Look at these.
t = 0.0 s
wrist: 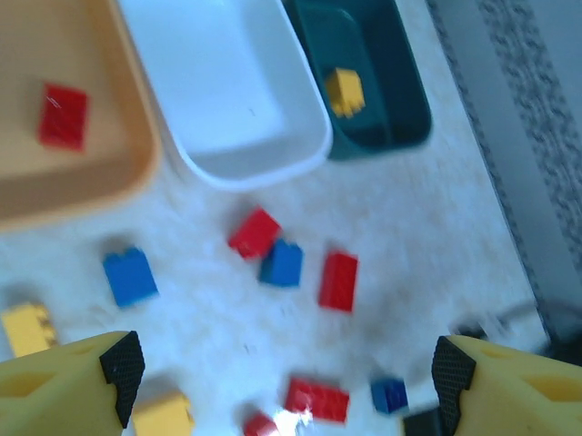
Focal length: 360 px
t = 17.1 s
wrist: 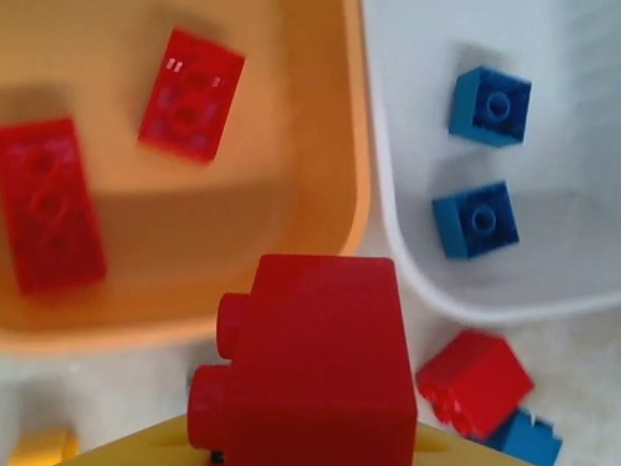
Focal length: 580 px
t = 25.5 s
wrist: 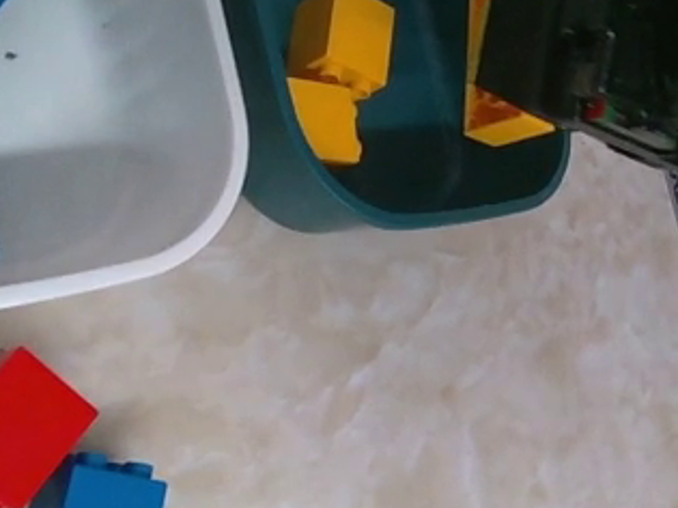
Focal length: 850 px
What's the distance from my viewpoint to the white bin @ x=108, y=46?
31.9 cm
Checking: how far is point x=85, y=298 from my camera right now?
30.2 cm
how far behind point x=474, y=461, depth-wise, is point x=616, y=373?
8.4 cm
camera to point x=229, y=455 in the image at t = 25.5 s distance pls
32.3 cm
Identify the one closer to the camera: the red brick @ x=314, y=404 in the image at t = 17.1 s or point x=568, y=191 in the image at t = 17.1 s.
the red brick @ x=314, y=404 in the image at t = 17.1 s
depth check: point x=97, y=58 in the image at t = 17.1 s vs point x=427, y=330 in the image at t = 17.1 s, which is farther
point x=427, y=330 in the image at t = 17.1 s
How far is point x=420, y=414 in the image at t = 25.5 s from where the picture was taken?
38.6 cm
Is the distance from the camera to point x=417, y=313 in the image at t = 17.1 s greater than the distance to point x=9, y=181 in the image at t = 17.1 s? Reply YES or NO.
YES
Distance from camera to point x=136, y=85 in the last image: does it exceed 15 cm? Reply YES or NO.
YES
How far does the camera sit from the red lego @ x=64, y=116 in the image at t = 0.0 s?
28.9 cm
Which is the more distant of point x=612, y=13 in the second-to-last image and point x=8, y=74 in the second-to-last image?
point x=612, y=13 in the second-to-last image
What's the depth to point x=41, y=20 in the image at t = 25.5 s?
30.9 cm
